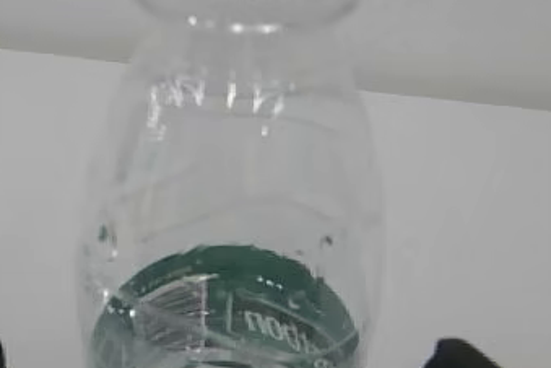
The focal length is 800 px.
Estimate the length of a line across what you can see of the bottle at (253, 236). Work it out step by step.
Actual size ~ 12.2 cm
Opposite edges: (82, 236), (381, 236)
Apparent size = 381 - 82 = 299 px
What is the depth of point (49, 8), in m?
0.459
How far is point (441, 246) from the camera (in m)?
0.323
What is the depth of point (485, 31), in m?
0.417
